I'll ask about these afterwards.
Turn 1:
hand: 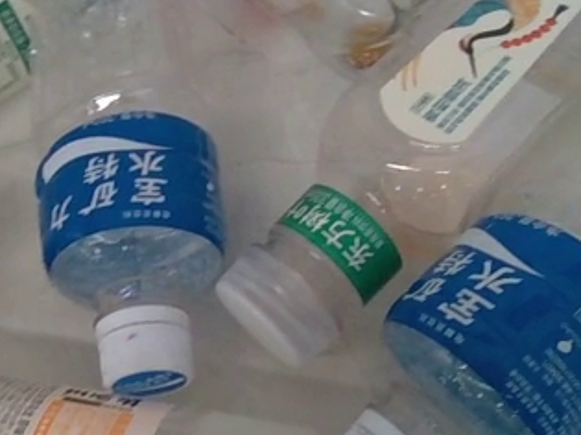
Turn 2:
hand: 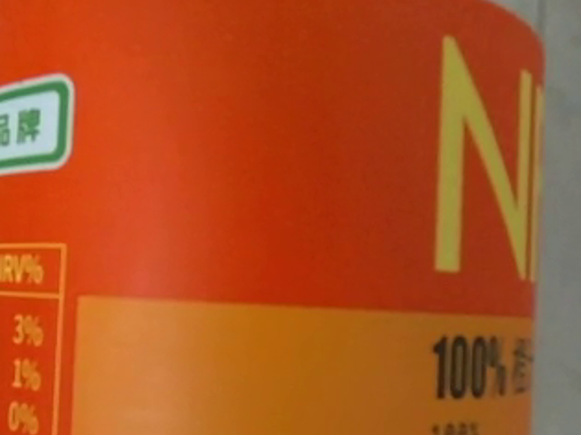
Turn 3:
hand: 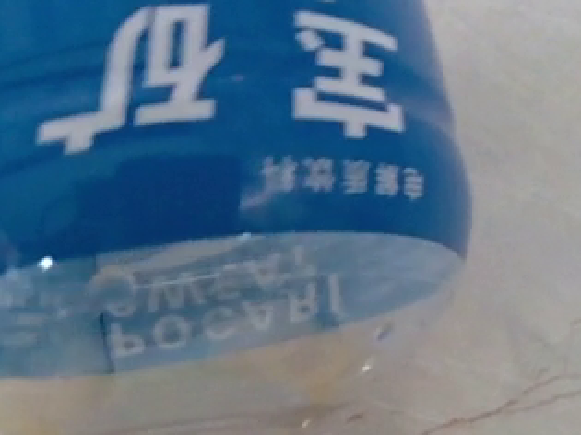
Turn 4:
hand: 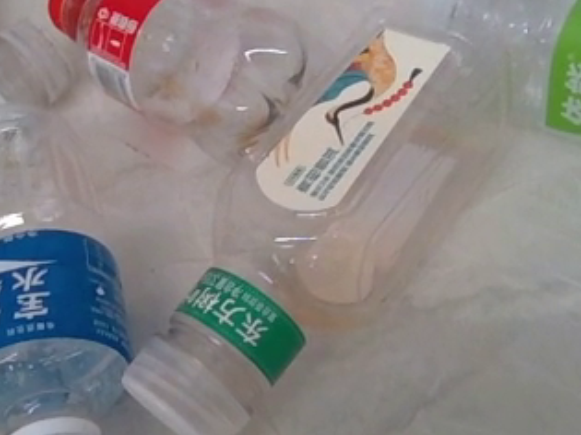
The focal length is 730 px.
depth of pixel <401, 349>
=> 25.2 cm
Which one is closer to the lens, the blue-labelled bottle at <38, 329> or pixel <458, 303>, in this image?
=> The blue-labelled bottle at <38, 329>
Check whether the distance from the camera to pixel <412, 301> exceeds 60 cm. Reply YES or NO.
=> NO
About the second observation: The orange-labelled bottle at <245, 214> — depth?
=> 5.0 cm
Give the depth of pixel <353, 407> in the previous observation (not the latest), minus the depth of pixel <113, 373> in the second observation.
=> 5.6 cm
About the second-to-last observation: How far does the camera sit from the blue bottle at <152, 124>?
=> 5.9 cm
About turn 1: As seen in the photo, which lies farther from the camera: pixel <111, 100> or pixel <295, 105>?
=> Pixel <295, 105>
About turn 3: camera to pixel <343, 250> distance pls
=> 6.4 cm
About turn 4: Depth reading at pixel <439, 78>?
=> 24.3 cm
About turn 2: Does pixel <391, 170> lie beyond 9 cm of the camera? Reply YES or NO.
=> NO
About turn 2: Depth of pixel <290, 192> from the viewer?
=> 5.0 cm
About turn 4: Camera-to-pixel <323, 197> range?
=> 22.3 cm
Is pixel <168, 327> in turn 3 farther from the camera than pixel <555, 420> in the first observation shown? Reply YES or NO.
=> NO
